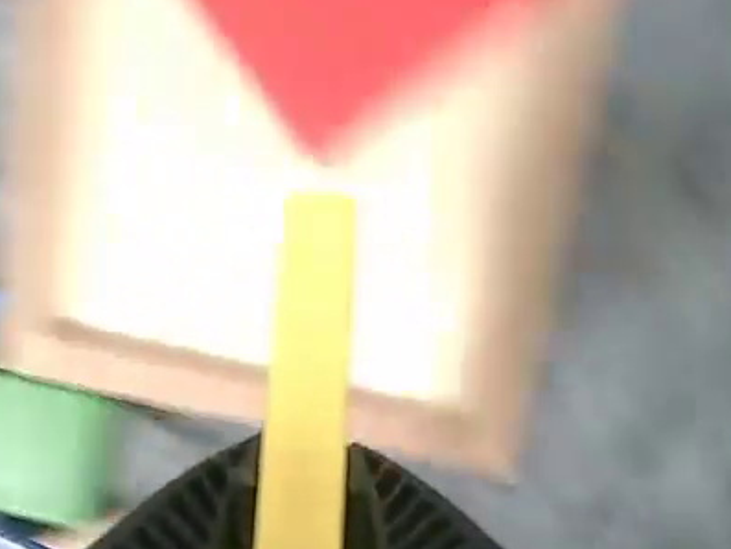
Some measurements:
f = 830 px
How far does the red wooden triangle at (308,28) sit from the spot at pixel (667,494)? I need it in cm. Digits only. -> 14.1
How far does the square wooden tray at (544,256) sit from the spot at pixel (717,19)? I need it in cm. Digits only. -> 6.2
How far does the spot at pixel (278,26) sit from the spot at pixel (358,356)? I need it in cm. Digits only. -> 7.7
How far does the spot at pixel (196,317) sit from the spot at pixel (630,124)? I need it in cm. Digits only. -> 10.9
